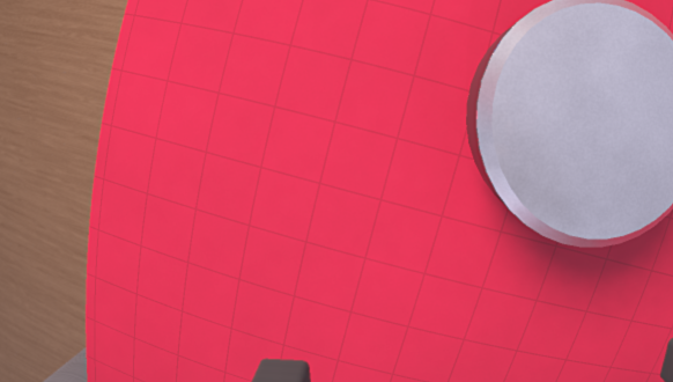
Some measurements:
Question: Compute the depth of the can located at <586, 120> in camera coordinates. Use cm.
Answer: 13.1

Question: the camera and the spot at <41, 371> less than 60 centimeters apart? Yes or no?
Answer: no

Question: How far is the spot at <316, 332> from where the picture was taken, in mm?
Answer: 194

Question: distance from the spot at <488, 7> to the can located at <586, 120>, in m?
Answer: 0.060

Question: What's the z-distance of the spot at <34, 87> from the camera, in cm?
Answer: 122.7

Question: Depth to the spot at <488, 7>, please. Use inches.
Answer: 6.4

